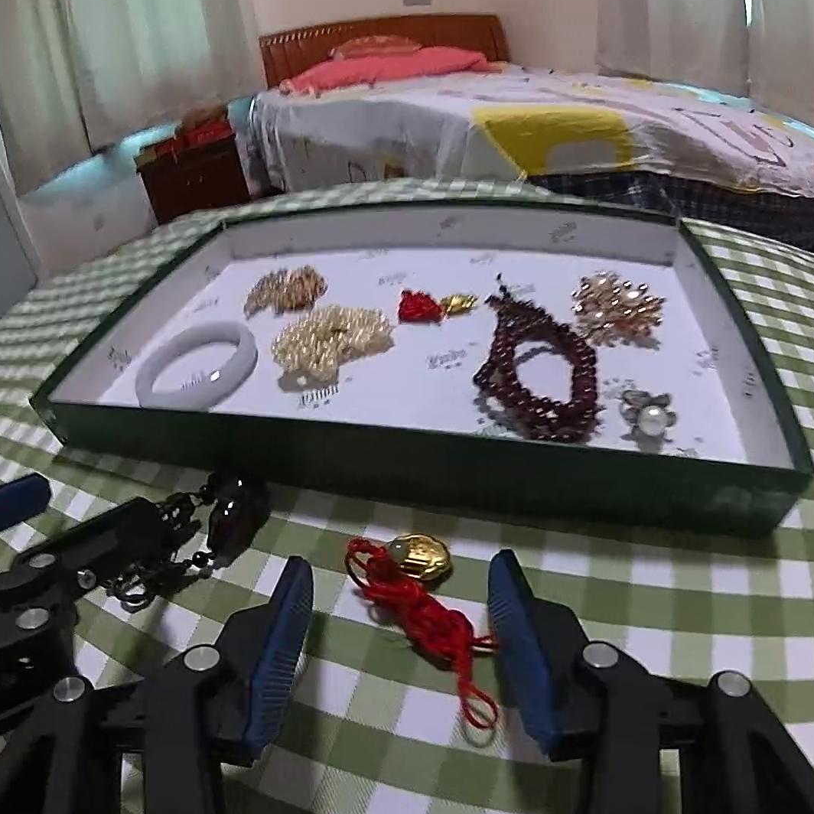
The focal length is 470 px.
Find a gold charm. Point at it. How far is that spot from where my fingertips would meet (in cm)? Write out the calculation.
Where the fingertips would meet: pixel (400, 582), depth ≈ 12.9 cm
Gold charm: pixel (423, 557), depth ≈ 13.5 cm
Forward = object depth - fingertip depth = 13.5 - 12.9 = 0.6 cm
Right of the fingertips ≈ 0.7 cm
Down from the fingertips ≈ -0.6 cm
Straight-line distance = √(forward² + right² + down²) = √(0.6² + 0.7² + (-0.6)²) = 1.1 cm
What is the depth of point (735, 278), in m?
0.240
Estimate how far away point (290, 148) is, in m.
1.221
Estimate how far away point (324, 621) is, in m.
0.133
